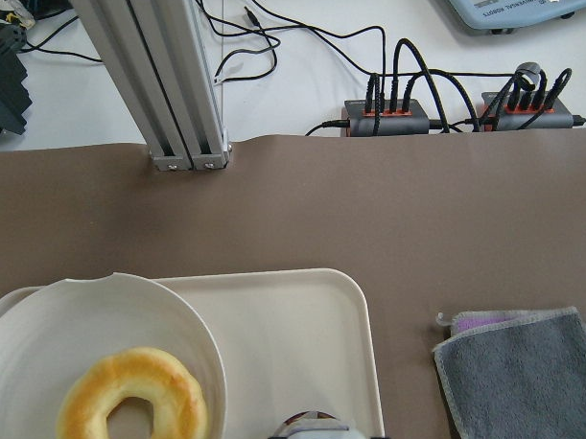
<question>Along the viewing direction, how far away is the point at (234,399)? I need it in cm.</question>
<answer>33.9 cm</answer>
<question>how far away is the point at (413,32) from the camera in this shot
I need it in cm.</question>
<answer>61.1 cm</answer>
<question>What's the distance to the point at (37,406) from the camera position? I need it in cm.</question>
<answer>33.3 cm</answer>
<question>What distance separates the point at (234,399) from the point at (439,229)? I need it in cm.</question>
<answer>22.5 cm</answer>
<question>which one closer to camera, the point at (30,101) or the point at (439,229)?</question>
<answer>the point at (439,229)</answer>
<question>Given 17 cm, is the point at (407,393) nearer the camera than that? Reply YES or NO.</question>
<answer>NO</answer>
